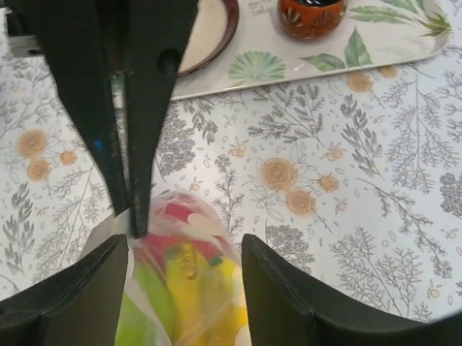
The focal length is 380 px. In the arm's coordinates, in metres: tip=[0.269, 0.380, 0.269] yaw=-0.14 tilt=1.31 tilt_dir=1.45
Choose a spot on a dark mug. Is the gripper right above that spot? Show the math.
Dark mug: pixel (313, 5)
Going straight down, the gripper lands at: (210, 319)
Error right in the picture ≈ 0.139 m
Error up in the picture ≈ 0.366 m
Picture right, in the arm's axes = (cos(yaw), sin(yaw)) = (cos(-0.14), sin(-0.14)) = (0.990, -0.140)
Picture up, in the arm's axes = (-sin(yaw), cos(yaw)) = (0.140, 0.990)
Move = error right × picture right + error up × picture up = 0.139 × (0.990, -0.140) + 0.366 × (0.140, 0.990) = (0.189, 0.343) m
Target = tip + move = (0.269, 0.380) + (0.189, 0.343) = (0.458, 0.723) m
Length of the move = √(0.189² + 0.343²) = 0.392 m
Lined up (within 0.02 m)? 0.392 ≥ 0.02, so no
